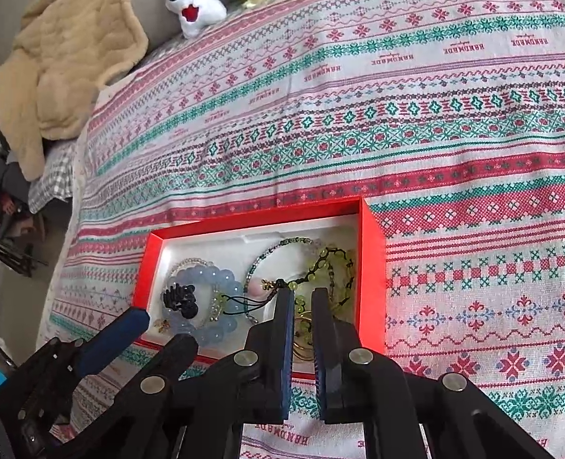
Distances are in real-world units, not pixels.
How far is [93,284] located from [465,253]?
396mm

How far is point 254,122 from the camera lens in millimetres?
293

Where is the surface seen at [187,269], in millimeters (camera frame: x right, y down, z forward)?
(-71, 30, 215)

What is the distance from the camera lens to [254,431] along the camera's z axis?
0.17 metres

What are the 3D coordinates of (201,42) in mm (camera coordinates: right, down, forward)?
(-131, -288, 394)

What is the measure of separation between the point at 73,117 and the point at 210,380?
1.03 m

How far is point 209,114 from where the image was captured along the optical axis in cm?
36.2

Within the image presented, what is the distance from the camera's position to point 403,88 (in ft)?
0.74

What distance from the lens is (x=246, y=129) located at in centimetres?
28.9

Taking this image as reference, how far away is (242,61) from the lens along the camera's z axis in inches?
13.53

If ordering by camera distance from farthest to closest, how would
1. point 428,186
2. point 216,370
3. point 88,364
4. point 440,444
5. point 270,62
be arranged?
point 270,62
point 428,186
point 88,364
point 216,370
point 440,444

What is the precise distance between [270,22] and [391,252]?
326mm

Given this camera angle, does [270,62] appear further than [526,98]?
Yes

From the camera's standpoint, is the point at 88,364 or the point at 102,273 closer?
the point at 88,364

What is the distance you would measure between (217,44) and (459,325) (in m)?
0.44

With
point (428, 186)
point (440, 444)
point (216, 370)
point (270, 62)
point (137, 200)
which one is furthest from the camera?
point (137, 200)

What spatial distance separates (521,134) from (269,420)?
0.732 feet

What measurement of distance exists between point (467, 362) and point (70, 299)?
49.7cm

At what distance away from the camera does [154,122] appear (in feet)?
1.39

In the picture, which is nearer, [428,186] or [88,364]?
[88,364]

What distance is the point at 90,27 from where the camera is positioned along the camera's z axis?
0.62 m

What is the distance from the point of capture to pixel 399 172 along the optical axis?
19.7 centimetres

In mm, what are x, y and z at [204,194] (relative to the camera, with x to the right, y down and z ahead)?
(-78, -34, 293)
